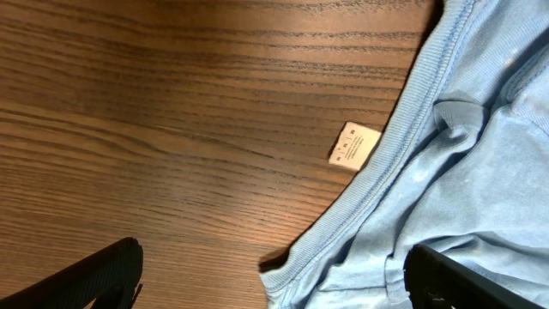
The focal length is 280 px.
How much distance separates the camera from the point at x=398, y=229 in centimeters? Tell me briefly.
Looking through the camera, the point at x=398, y=229 is about 18.6 cm away.

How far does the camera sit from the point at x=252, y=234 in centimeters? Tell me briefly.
The camera is separated from the point at x=252, y=234 by 18.7 cm.

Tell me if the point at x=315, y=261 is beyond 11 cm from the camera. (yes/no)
yes

